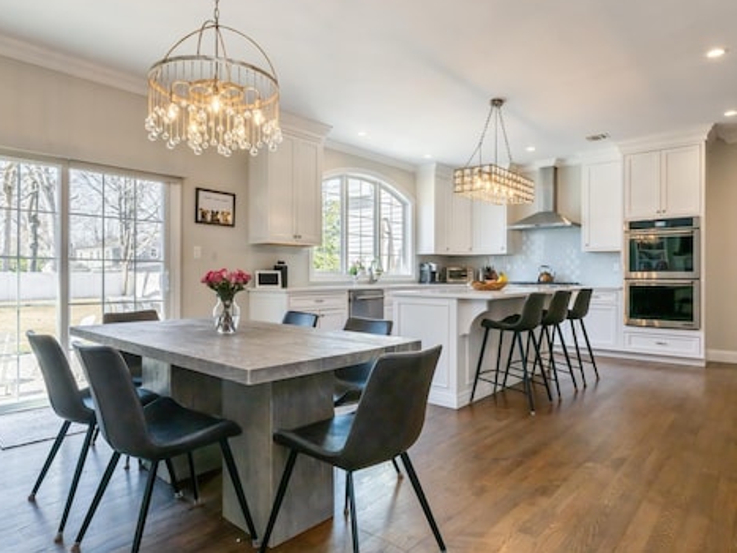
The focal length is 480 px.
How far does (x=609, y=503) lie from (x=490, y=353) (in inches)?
79.6

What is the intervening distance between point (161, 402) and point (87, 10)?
7.94 ft

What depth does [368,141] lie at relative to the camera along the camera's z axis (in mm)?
5889

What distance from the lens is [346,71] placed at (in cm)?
381

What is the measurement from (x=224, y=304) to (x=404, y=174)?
5.13 m

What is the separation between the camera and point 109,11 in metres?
2.86

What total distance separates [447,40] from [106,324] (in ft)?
9.47

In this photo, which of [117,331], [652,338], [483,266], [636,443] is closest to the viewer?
[117,331]

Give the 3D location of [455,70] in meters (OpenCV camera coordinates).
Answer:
(0.67, -1.61, 3.78)

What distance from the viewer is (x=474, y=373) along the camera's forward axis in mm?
4088

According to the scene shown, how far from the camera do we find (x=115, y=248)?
3.97 metres

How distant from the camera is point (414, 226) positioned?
23.8ft

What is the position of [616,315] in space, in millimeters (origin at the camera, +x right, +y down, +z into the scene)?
(3011, 465, 6078)

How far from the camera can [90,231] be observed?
12.5 ft

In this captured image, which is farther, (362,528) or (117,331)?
(117,331)

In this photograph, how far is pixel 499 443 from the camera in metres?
3.08

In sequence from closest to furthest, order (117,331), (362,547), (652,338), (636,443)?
(362,547) → (117,331) → (636,443) → (652,338)

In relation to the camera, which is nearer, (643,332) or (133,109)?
(133,109)

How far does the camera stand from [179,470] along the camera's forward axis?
2.43 meters

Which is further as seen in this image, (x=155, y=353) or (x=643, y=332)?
(x=643, y=332)

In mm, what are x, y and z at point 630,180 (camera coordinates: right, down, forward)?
(3124, -1150, 5929)

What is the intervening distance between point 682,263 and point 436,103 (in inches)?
133

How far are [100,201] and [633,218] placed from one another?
5.73 m
